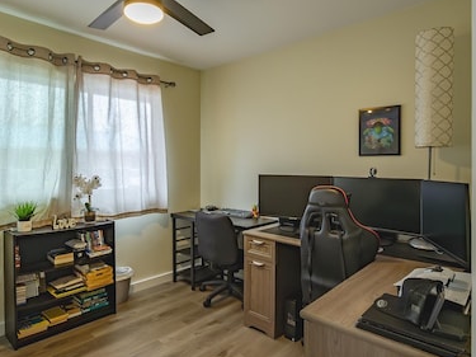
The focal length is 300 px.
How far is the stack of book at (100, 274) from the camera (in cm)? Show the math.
Opposite edges: (83, 276), (113, 276)
Actual size ≈ 27.1 cm
Size in pixels = 113 - 83 = 30 px
Depth = focal length × actual size / size in pixels = 300 × 27.1 / 30 = 271.0 cm
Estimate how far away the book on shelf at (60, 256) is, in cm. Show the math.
Opposite edges: (47, 258), (74, 255)
Actual size ≈ 23.5 cm
Size in pixels = √((74 - 47)² + (258 - 255)²) = 27 px
Depth = focal length × actual size / size in pixels = 300 × 23.5 / 27 = 261.1 cm
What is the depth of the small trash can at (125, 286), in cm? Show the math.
Opposite edges: (124, 266), (123, 302)
Actual size ≈ 36.5 cm
Size in pixels = √((124 - 123)² + (302 - 266)²) = 36 px
Depth = focal length × actual size / size in pixels = 300 × 36.5 / 36 = 304.2 cm
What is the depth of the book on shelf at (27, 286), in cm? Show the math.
Opposite edges: (24, 274), (24, 302)
Actual size ≈ 22.6 cm
Size in pixels = 302 - 274 = 28 px
Depth = focal length × actual size / size in pixels = 300 × 22.6 / 28 = 242.1 cm
